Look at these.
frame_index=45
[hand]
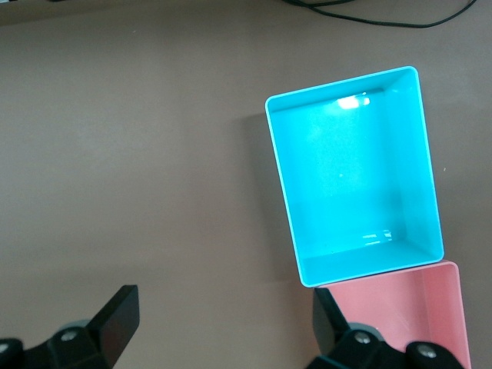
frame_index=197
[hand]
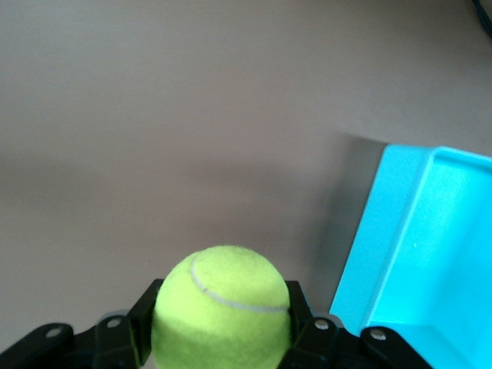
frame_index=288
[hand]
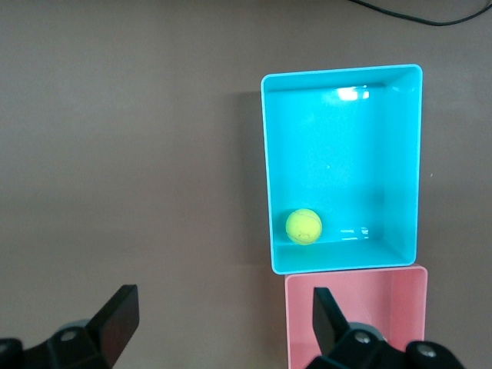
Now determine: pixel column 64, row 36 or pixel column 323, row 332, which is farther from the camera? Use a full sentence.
Depth comparison of pixel column 64, row 36 and pixel column 323, row 332: the farther is pixel column 64, row 36.
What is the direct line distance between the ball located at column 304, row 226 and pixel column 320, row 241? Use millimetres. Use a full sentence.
A straight line from the ball located at column 304, row 226 to pixel column 320, row 241 would be 91 mm long.
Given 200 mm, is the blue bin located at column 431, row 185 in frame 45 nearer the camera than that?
No
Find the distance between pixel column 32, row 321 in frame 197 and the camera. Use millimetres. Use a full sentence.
The camera depth at pixel column 32, row 321 in frame 197 is 412 mm.
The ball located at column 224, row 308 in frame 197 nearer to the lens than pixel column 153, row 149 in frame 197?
Yes
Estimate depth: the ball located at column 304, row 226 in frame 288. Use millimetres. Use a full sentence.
Along the camera's viewing axis, the ball located at column 304, row 226 in frame 288 is 523 mm out.
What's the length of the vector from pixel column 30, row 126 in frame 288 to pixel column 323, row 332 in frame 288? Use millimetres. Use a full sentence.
Pixel column 323, row 332 in frame 288 lies at a distance from pixel column 30, row 126 in frame 288 of about 638 mm.
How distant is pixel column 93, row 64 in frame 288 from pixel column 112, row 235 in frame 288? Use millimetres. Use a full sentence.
Pixel column 93, row 64 in frame 288 lies at a distance from pixel column 112, row 235 in frame 288 of about 324 mm.
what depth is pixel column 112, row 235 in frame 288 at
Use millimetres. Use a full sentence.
Measured from the camera, pixel column 112, row 235 in frame 288 is 589 mm away.
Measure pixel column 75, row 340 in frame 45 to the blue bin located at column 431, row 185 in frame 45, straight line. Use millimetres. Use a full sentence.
From pixel column 75, row 340 in frame 45 to the blue bin located at column 431, row 185 in frame 45 it is 515 mm.
